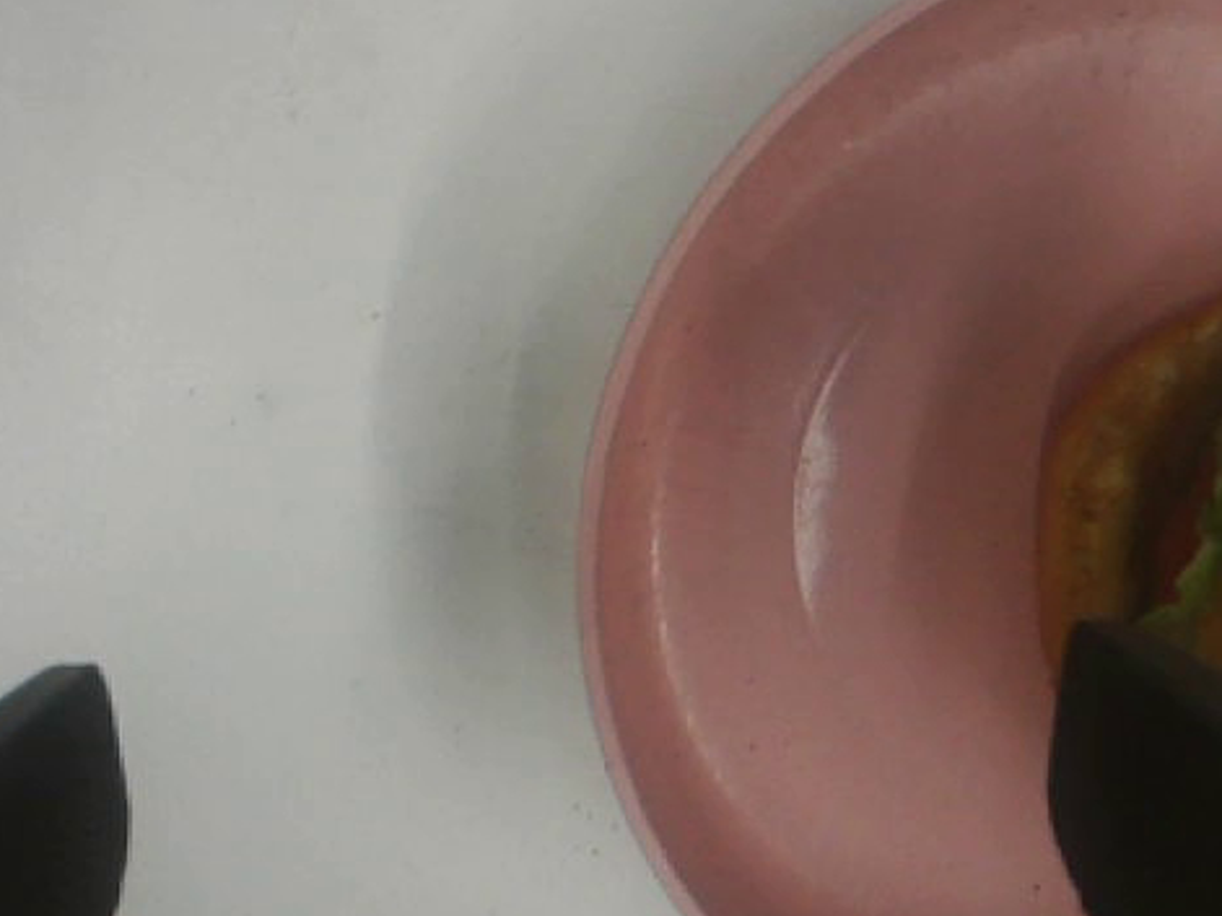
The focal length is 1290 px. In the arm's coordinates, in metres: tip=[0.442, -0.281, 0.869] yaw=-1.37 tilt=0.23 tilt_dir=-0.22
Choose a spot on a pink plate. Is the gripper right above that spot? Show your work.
Pink plate: at (823, 605)
Going straight down, the gripper lands at: (488, 467)
Gap right in the image ≈ 0.062 m
Gap up in the image ≈ -0.026 m
Image right, in the arm's axes = (cos(yaw), sin(yaw)) = (cos(-1.37), sin(-1.37)) = (0.199, -0.980)
Image up, in the arm's axes = (-sin(yaw), cos(yaw)) = (0.980, 0.199)
Move = gap right × image right + gap up × image up = 0.062 × (0.199, -0.980) + (-0.026) × (0.980, 0.199) = (-0.013, -0.066) m
Goal = tip + move = (0.442, -0.281) + (-0.013, -0.066) = (0.429, -0.347) m
Distance to move = √((-0.013)² + (-0.066)²) = 0.067 m
Lined up (within 0.02 m)? 0.067 ≥ 0.02, so no
